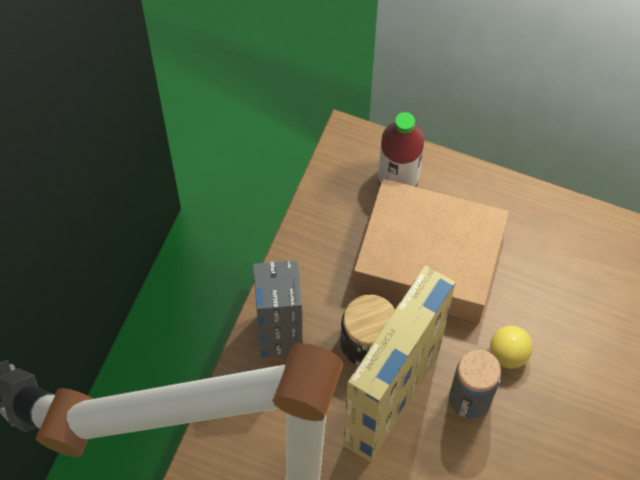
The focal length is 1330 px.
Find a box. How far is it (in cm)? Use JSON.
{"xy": [278, 307], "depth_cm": 194.6}
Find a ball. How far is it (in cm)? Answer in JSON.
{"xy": [511, 346], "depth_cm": 206.3}
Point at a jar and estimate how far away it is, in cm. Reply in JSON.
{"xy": [475, 384], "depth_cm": 196.2}
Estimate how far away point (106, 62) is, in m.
2.222
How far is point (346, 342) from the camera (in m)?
2.063
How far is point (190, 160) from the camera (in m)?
3.027
